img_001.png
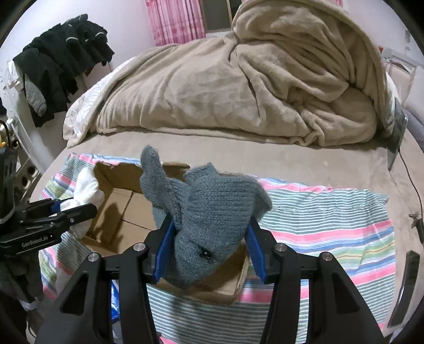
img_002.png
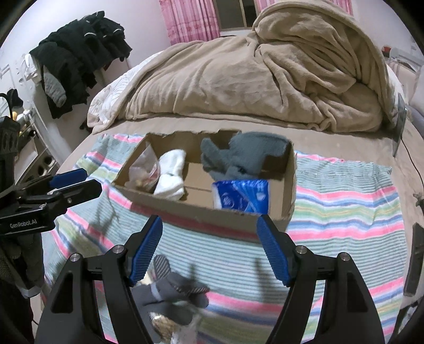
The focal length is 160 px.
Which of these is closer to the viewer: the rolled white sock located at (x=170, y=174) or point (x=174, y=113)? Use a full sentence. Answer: When the rolled white sock located at (x=170, y=174) and point (x=174, y=113) are compared by distance to the camera, the closer is the rolled white sock located at (x=170, y=174).
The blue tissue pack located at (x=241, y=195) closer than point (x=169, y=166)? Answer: Yes.
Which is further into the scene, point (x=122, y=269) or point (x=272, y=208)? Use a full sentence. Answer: Of point (x=122, y=269) and point (x=272, y=208), the one sitting further away is point (x=272, y=208).
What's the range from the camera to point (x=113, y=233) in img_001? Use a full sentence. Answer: Point (x=113, y=233) in img_001 has a depth from the camera of 21.4 centimetres.
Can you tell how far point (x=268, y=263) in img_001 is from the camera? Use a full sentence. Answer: Point (x=268, y=263) in img_001 has a depth from the camera of 6.6 centimetres.
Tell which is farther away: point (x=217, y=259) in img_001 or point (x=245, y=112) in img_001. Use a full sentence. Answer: Between point (x=217, y=259) in img_001 and point (x=245, y=112) in img_001, the more distant from the lens is point (x=245, y=112) in img_001.
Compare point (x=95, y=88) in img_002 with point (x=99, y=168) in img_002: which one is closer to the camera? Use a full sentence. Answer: Point (x=95, y=88) in img_002 and point (x=99, y=168) in img_002 differ in depth, and the closer of them is point (x=99, y=168) in img_002.
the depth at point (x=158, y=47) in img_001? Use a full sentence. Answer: The estimated depth of point (x=158, y=47) in img_001 from the camera is 52.0 centimetres.
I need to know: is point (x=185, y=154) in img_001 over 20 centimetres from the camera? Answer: Yes.
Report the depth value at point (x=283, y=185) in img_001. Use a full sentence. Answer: The distance between the lens and point (x=283, y=185) in img_001 is 23.6 centimetres.
